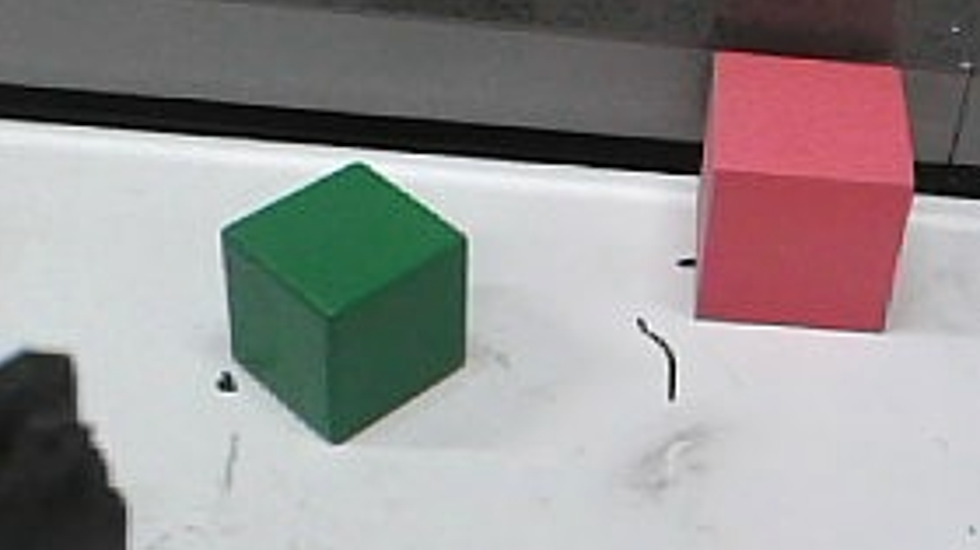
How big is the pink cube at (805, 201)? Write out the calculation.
True span ~ 8.2 cm
Endpoints: (795, 325), (817, 60)
Span in pixels = sqrt((817 - 795)**2 + (325 - 60)**2) = 266 px
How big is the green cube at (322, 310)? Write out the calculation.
True span ~ 7.3 cm
Endpoints: (238, 363), (452, 229)
Span in pixels = sqrt((452 - 238)**2 + (363 - 229)**2) = 252 px
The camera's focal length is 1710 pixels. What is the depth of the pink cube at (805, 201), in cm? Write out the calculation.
Depth = focal length * true span / span in pixels = 1710 * 8.2 / 266 = 52.7 cm
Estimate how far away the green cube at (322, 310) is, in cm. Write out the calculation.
Depth = focal length * true span / span in pixels = 1710 * 7.3 / 252 = 49.5 cm
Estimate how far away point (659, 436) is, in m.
0.487
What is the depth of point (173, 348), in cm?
49.5
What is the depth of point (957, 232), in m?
0.573
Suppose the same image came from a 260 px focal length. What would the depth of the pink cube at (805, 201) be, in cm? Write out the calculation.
Depth = focal length * true span / span in pixels = 260 * 8.2 / 266 = 8.0 cm
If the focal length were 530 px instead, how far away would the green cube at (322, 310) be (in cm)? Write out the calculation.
Depth = focal length * true span / span in pixels = 530 * 7.3 / 252 = 15.4 cm
